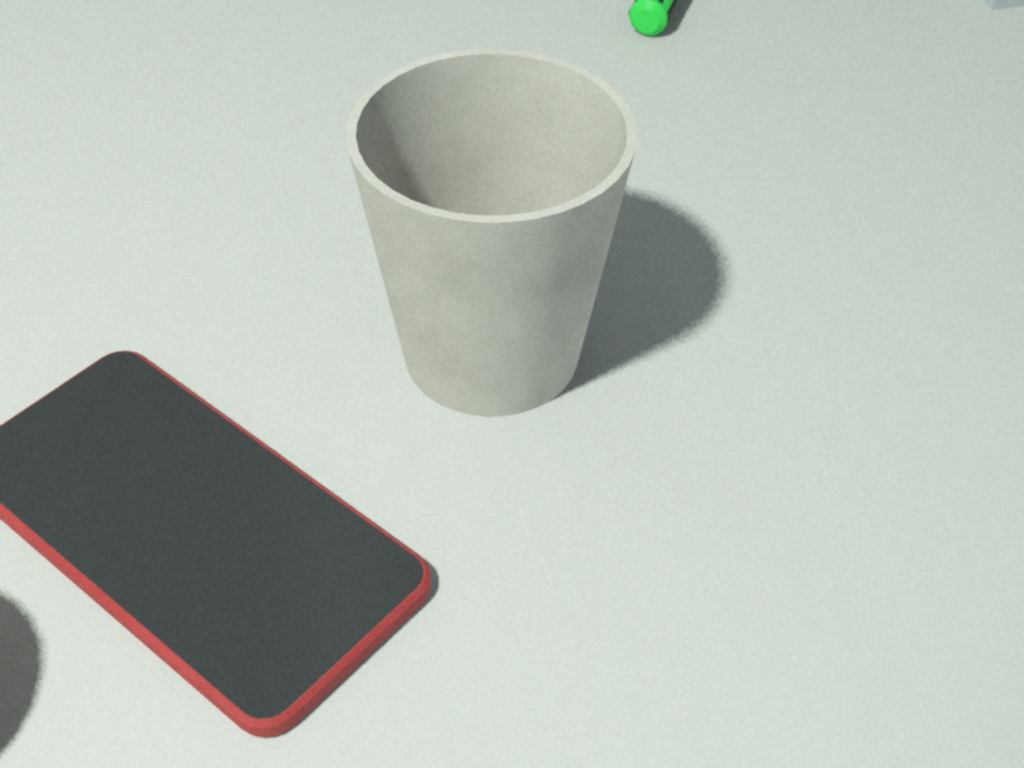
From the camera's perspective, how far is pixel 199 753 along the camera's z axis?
0.356 m

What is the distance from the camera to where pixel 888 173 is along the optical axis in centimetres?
53.6

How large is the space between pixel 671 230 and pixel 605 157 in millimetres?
100

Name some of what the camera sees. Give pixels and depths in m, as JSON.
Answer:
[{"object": "cup", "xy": [491, 274], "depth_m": 0.382}]

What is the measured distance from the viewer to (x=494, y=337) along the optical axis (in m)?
0.406

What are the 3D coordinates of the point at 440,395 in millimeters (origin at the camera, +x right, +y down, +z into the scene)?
(-24, 4, 440)

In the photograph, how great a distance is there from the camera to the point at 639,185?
1.736 feet

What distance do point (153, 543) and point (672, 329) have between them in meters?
0.195

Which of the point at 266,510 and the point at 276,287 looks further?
the point at 276,287

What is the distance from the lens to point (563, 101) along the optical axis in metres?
0.424

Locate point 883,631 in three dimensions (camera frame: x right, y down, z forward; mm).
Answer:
(109, 73, 386)

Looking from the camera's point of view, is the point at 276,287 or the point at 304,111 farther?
the point at 304,111

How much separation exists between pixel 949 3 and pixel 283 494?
0.417 meters

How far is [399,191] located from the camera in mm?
433

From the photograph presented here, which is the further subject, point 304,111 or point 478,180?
point 304,111

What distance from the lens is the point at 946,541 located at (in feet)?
1.341

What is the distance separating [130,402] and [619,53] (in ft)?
0.934

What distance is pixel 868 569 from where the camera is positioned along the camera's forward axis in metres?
0.401
